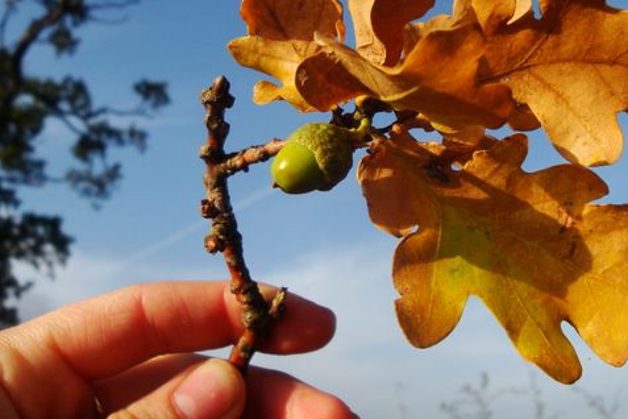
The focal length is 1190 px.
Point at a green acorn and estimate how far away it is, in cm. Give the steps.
Pixel: (314, 158)
Edges: (274, 182), (353, 135)
Size in the image = √((353 − 274)² + (182 − 135)²) = 92 px
Real size ≈ 2.0 cm
Distance = focal length × real size / size in the image = 1190 × 2.0 / 92 = 25.9 cm
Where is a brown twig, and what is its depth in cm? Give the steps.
Pixel: (227, 219)
Edges: (213, 82), (245, 369)
Size in the image = √((245 − 213)² + (369 − 82)²) = 289 px
Real size ≈ 6.8 cm
Distance = focal length × real size / size in the image = 1190 × 6.8 / 289 = 28.0 cm
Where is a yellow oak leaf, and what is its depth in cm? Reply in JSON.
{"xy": [519, 252], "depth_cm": 26.6}
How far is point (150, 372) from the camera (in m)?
0.38
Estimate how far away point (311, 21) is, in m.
0.27
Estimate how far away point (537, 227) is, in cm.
26.3
